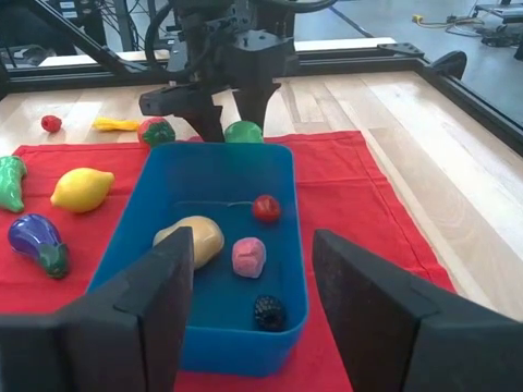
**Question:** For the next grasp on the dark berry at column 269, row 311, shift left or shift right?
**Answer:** right

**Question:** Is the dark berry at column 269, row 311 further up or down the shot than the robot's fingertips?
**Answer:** down

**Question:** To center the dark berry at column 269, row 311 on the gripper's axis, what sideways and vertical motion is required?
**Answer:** right by 2.4 cm, down by 10.6 cm

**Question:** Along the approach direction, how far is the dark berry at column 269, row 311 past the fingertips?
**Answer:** 10.3 cm

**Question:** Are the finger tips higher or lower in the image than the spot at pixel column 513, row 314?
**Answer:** higher

